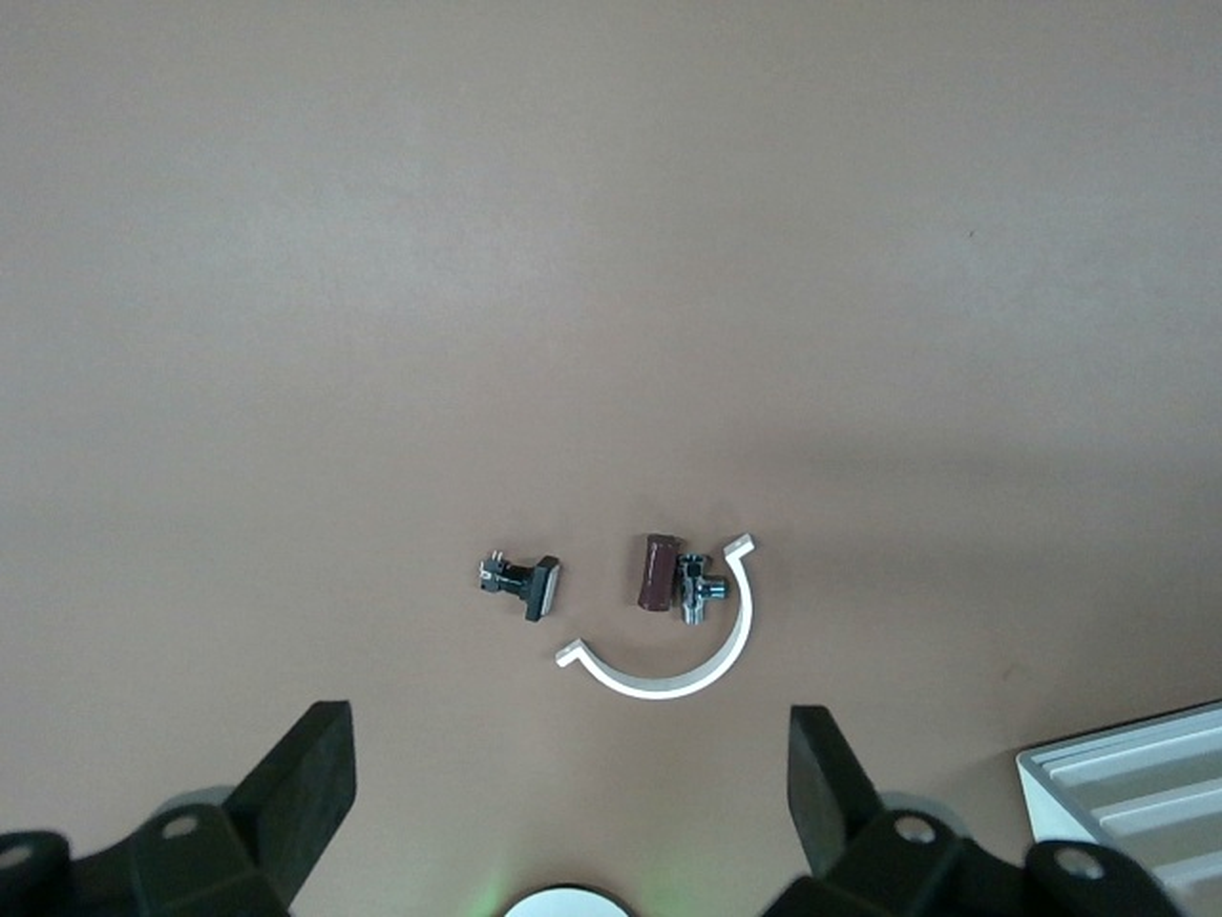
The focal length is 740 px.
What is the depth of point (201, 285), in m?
0.61
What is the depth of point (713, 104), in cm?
57.6
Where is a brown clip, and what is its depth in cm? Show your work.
Position in the image: (661, 572)
Endpoints: (655, 609), (665, 535)
Size in the image = √((665 − 655)² + (609 − 535)²) = 75 px
Actual size ≈ 6.3 cm
Distance = focal length × actual size ÷ size in the image = 740 × 6.3 ÷ 75 = 62.2 cm
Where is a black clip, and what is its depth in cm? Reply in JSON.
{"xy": [522, 579], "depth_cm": 63.3}
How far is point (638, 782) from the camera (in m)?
0.69
